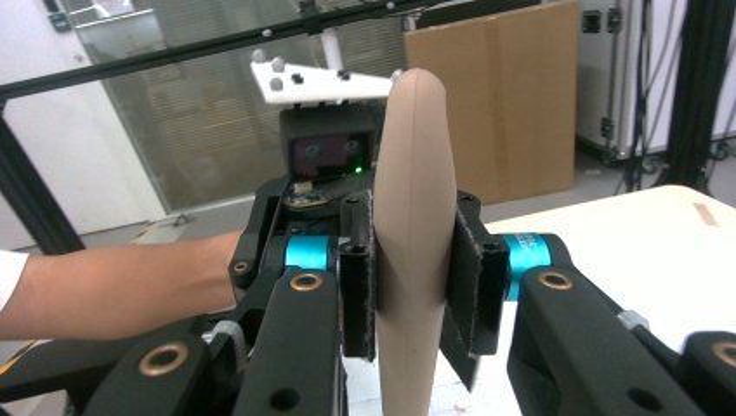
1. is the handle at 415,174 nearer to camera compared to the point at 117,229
yes
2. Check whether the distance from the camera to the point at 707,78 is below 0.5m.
no
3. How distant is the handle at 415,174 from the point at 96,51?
roughly 2755mm
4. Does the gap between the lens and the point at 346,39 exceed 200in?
no
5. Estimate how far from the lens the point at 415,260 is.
roughly 82mm
